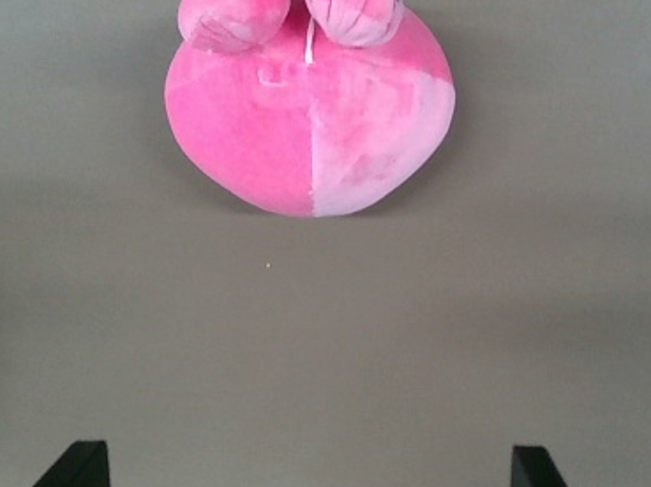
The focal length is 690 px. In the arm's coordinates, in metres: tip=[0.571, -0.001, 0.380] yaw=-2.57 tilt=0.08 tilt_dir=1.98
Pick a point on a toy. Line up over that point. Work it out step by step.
Toy: pixel (311, 96)
Spot straight below the gripper: (350, 198)
Offset right in the image ≈ -0.017 m
Offset up in the image ≈ 0.082 m
Image right, in the arm's axes = (cos(yaw), sin(yaw)) = (cos(-2.57), sin(-2.57)) = (-0.841, -0.541)
Image up, in the arm's axes = (-sin(yaw), cos(yaw)) = (0.541, -0.841)
Move = offset right × image right + offset up × image up = -0.017 × (-0.841, -0.541) + 0.082 × (0.541, -0.841) = (0.059, -0.060) m
Goal = tip + move = (0.571, -0.001) + (0.059, -0.060) = (0.630, -0.061) m
Length of the move = √(0.059² + (-0.060)²) = 0.084 m
Lined up before moving (within 0.02 m)? 0.084 ≥ 0.02, so no
